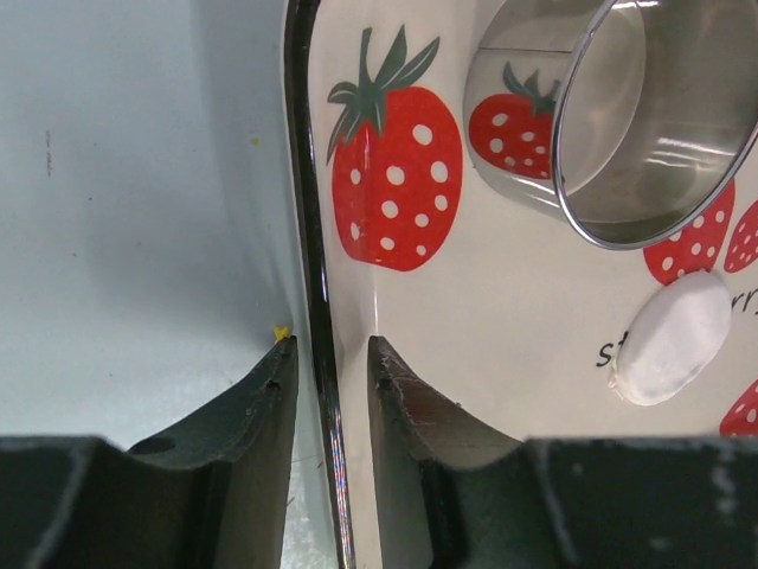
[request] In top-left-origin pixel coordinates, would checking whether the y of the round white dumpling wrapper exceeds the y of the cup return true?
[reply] yes
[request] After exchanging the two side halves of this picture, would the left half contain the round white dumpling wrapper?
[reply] yes
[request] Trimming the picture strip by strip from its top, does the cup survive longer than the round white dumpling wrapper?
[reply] no
